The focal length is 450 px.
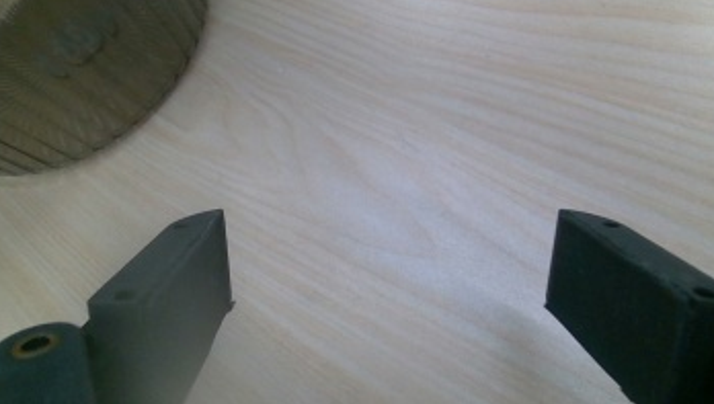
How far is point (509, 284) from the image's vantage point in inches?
5.82

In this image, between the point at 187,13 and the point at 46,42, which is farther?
the point at 187,13

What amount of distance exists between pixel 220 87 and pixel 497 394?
17.5cm

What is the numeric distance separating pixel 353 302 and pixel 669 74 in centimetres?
14.1

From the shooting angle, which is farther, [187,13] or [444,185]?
[187,13]

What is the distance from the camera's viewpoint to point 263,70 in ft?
0.690

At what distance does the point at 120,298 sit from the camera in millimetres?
65

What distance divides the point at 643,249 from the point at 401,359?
0.291ft

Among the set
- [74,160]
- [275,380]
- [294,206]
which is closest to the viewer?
[275,380]

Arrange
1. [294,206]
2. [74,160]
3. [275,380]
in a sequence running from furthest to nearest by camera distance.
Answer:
[74,160]
[294,206]
[275,380]

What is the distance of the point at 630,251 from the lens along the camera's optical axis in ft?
0.250

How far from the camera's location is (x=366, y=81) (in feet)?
0.637

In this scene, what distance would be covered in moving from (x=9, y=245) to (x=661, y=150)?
27.3cm

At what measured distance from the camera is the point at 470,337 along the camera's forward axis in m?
0.144

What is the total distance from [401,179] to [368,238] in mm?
26

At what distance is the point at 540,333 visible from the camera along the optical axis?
0.140 m

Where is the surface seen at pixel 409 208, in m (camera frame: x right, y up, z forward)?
(0.019, -0.002, 0.166)

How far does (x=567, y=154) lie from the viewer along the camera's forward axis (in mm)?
160

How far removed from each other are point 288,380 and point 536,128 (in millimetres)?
128

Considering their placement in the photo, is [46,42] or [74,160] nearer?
[46,42]

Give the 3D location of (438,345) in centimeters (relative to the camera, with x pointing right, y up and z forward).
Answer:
(2.6, -4.7, 14.5)

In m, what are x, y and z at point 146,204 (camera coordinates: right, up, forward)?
(-0.093, -0.001, 0.195)

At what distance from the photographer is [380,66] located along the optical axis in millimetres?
195
